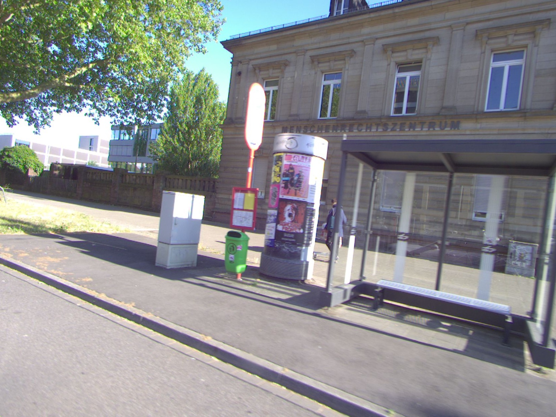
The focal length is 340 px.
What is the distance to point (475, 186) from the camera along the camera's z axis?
1239cm

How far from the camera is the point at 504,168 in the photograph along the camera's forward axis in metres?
5.26

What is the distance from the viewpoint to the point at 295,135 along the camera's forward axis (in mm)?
6649

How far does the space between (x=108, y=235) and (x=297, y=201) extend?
22.3 ft

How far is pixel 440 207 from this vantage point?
12.9 meters

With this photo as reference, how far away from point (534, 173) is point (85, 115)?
26.1m

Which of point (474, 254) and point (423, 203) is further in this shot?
point (423, 203)

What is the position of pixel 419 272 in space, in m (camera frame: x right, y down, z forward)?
(4.03, 1.76, 9.65)

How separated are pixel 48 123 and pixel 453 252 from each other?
102 feet

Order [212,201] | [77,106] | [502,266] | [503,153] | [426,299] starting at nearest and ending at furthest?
[503,153], [426,299], [502,266], [212,201], [77,106]

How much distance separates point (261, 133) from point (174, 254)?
9.27ft

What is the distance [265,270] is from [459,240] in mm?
8983

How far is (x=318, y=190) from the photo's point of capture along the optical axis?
22.6ft

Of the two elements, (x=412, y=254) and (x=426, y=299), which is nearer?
(x=426, y=299)

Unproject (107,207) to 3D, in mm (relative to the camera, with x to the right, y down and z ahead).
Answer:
(-11137, -47, 22643)

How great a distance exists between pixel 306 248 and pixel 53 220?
32.9 ft

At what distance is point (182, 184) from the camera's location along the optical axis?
21.2 m

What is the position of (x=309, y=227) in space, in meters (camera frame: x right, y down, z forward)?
(0.62, 0.35, 6.76)

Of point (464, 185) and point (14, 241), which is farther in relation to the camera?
point (464, 185)

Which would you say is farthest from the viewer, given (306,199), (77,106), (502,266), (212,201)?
(77,106)

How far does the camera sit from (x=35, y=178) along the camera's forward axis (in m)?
31.4

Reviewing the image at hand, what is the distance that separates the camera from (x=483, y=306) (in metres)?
4.67

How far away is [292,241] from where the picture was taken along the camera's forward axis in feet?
21.7
